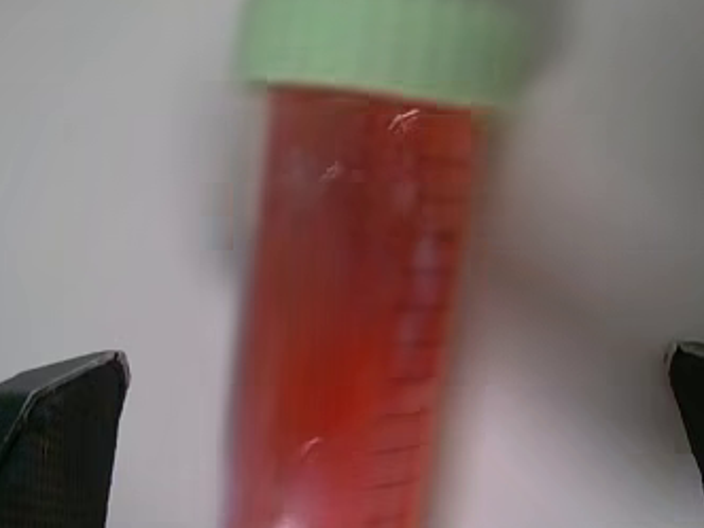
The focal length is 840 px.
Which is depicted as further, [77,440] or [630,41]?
[630,41]

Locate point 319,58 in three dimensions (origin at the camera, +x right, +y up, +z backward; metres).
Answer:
(-0.004, 0.023, -0.096)

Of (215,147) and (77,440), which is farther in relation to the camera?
(215,147)

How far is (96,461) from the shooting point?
0.093 m

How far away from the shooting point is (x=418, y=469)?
107 mm

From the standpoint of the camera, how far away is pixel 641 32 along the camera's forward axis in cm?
11.0

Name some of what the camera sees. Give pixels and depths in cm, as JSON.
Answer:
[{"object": "red test tube", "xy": [346, 418], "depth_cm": 10.1}]

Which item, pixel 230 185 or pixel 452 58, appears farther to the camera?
pixel 230 185

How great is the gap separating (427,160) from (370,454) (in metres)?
0.036

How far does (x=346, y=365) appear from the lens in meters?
0.100

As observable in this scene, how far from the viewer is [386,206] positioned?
9.9 centimetres

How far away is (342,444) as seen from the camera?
0.334 feet

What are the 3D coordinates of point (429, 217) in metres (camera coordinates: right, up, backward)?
(0.009, 0.005, -0.101)

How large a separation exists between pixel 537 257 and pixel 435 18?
3.7 centimetres

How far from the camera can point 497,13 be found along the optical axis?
9.5 cm

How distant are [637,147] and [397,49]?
0.037 metres

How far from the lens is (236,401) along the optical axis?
109 mm

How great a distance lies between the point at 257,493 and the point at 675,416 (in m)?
0.055
